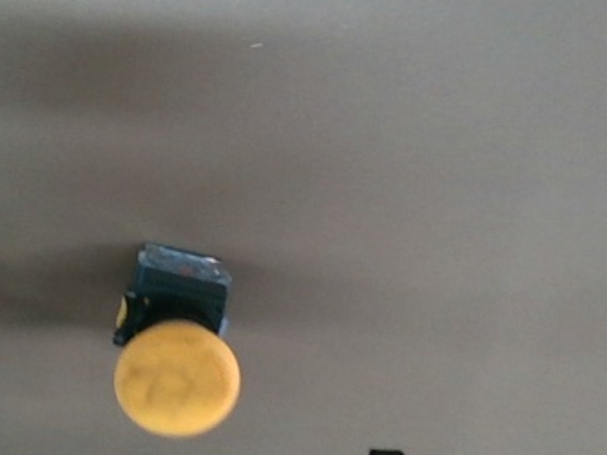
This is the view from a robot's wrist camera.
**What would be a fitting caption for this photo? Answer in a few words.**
Yellow-capped button on a grey surface

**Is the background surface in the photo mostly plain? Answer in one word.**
Yes

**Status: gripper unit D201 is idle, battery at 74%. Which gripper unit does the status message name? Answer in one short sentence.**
The status message names gripper unit D201.

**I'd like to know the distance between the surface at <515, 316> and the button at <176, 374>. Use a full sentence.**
From the surface at <515, 316> to the button at <176, 374> it is 0.168 meters.

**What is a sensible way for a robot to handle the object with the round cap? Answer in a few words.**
Approach slowly and press gently.

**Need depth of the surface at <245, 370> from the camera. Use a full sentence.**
The camera sees the surface at <245, 370> at a depth of 0.303 meters.

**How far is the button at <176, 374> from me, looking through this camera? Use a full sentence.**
The z-distance from the camera to the button at <176, 374> is 0.213 meters.

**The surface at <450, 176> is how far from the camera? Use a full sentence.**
From the lens, the surface at <450, 176> is about 0.292 meters away.

